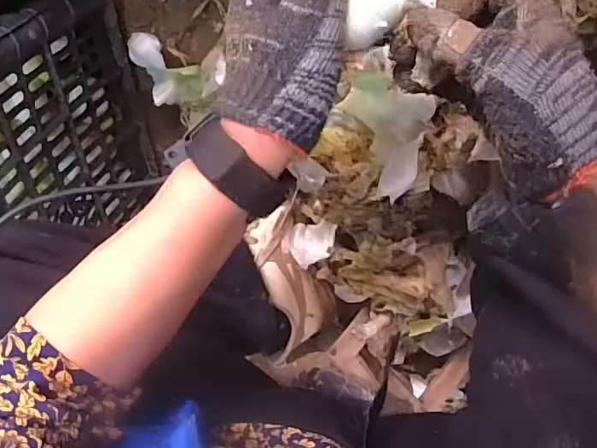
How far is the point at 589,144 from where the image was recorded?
0.209 metres

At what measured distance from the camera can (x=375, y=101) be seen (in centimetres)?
36.8

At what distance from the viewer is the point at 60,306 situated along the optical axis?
0.813ft

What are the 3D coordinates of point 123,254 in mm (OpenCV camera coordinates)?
(-83, 15, 244)

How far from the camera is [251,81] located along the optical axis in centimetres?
23.5

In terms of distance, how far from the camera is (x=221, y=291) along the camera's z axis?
1.568 feet

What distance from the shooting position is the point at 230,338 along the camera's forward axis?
0.471 metres

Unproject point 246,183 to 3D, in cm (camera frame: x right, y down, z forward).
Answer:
(-2.5, -2.0, 25.4)

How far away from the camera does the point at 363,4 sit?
0.240 m

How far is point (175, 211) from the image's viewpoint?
245mm

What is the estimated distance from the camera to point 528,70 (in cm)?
20.9
